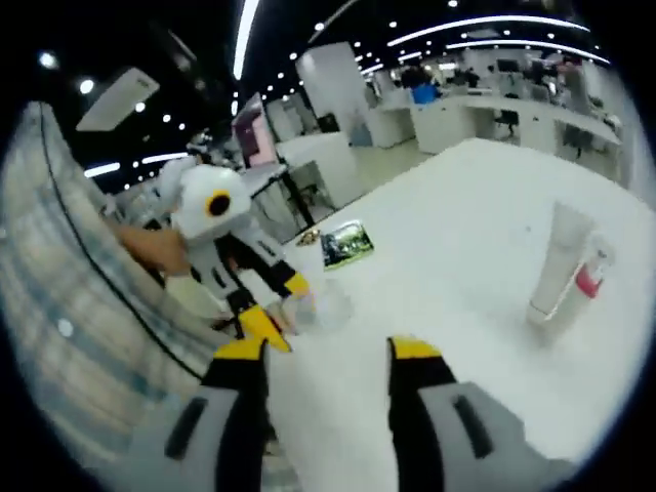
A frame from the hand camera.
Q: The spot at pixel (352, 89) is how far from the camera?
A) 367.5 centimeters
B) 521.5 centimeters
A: A) 367.5 centimeters
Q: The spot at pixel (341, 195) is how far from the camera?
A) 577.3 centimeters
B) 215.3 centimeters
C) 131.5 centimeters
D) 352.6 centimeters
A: B) 215.3 centimeters
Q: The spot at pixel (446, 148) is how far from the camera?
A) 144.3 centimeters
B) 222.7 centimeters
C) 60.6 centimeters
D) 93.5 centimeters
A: B) 222.7 centimeters
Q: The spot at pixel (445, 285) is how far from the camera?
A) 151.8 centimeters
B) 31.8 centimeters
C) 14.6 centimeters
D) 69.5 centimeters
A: B) 31.8 centimeters
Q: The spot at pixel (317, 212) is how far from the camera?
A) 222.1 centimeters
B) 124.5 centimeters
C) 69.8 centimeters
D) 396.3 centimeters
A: A) 222.1 centimeters
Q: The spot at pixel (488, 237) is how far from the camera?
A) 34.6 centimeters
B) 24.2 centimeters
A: A) 34.6 centimeters
